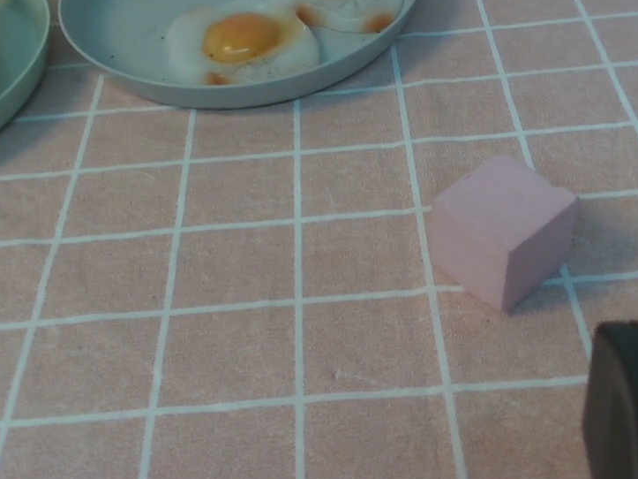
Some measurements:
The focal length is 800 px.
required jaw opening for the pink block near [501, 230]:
4.9 cm
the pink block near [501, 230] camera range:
25.7 cm
